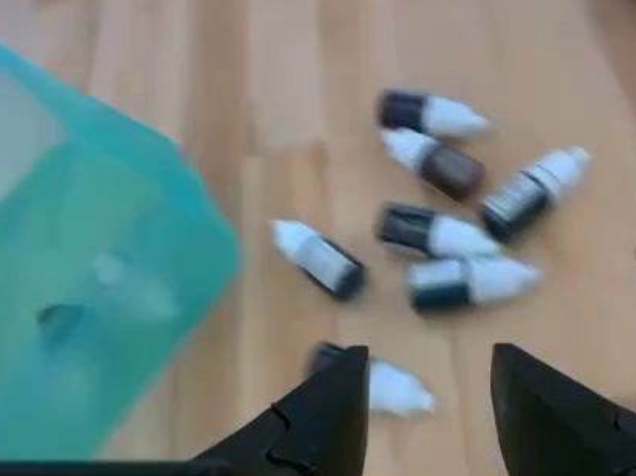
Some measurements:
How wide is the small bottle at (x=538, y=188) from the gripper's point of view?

around 19 millimeters

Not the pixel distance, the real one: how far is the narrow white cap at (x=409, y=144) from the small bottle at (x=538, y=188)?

around 59 millimeters

